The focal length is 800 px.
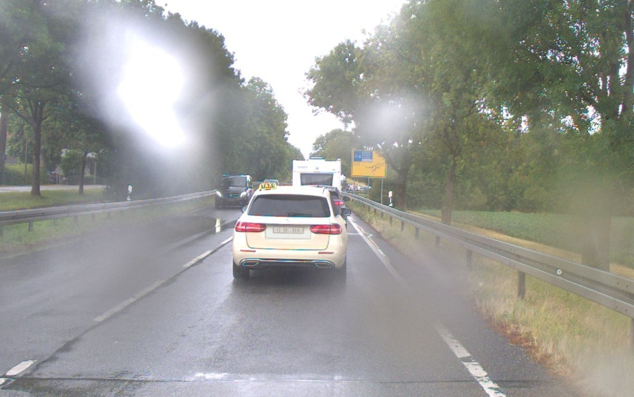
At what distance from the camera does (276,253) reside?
470 inches

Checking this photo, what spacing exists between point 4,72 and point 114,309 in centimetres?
3228

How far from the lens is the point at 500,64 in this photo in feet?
48.1

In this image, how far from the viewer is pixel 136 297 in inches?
431

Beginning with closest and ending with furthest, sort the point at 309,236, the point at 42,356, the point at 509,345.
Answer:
1. the point at 42,356
2. the point at 509,345
3. the point at 309,236

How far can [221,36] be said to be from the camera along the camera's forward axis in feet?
215

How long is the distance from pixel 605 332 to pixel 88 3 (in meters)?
34.5

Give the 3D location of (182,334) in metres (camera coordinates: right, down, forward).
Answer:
(-1.38, 1.33, 8.32)

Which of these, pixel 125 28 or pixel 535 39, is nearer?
pixel 535 39

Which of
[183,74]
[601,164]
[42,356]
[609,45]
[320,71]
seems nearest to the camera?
[42,356]

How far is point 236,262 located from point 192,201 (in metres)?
38.1

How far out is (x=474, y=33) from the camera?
47.6 ft

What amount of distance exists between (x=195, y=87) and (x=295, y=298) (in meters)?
34.3

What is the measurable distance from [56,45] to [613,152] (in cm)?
2836

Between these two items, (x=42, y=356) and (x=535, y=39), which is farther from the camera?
(x=535, y=39)

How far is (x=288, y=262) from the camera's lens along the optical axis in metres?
11.9

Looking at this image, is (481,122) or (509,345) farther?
(481,122)

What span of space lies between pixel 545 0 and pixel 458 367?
25.6 feet

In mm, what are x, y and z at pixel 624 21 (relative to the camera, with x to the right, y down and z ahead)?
(5663, -3101, 14583)

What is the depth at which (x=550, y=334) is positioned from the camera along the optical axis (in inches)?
310

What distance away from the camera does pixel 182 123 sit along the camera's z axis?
46421mm

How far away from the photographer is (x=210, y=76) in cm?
4448

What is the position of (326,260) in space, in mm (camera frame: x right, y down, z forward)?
(143, 875, 11955)
